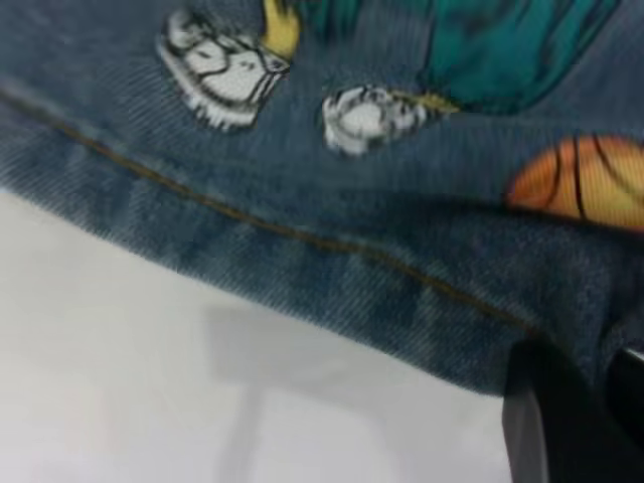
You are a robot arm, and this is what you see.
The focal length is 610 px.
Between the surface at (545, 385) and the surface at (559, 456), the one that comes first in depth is the surface at (559, 456).
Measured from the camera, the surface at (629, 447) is 9 cm away.
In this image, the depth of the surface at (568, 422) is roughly 10 cm.
